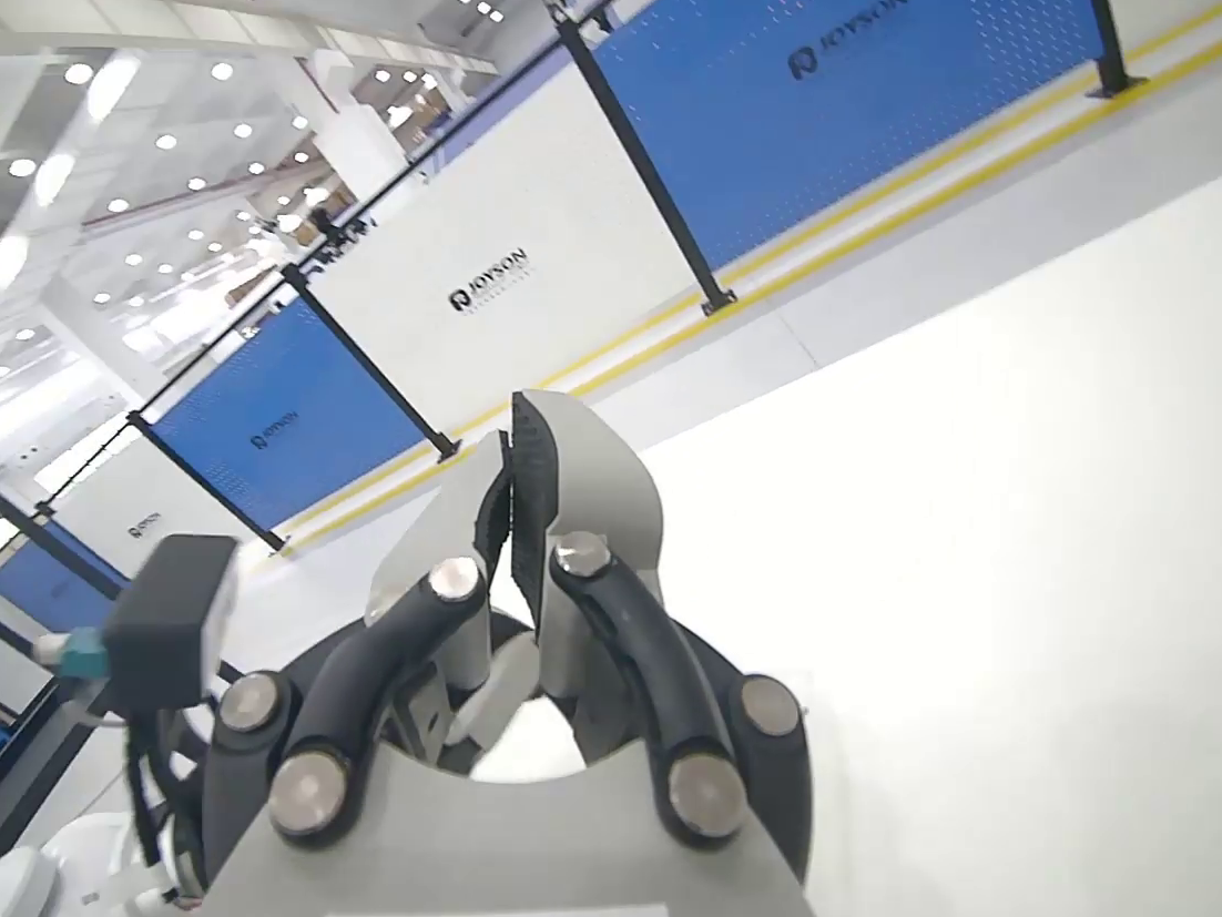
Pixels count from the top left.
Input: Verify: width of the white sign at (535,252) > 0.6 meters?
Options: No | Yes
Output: Yes
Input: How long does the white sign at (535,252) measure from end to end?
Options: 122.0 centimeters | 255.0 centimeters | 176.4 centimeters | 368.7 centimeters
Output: 122.0 centimeters
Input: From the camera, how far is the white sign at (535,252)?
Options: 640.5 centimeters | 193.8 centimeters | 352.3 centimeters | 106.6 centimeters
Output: 193.8 centimeters
